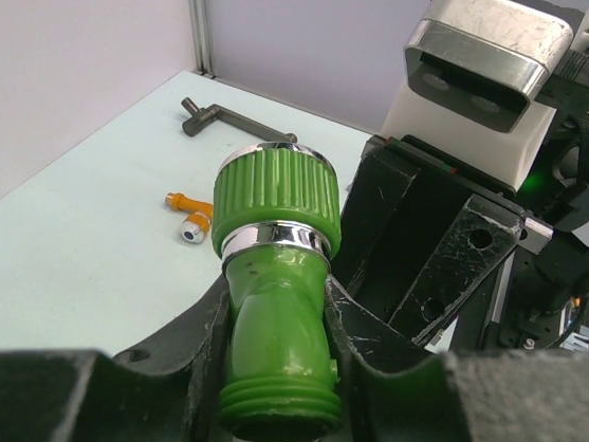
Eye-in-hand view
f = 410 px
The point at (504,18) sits 12 cm from the camera.
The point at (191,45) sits 93 cm from the camera.
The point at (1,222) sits 61 cm from the camera.
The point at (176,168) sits 71 cm from the camera.
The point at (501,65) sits 12 cm from the camera.
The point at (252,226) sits 11 cm from the camera.
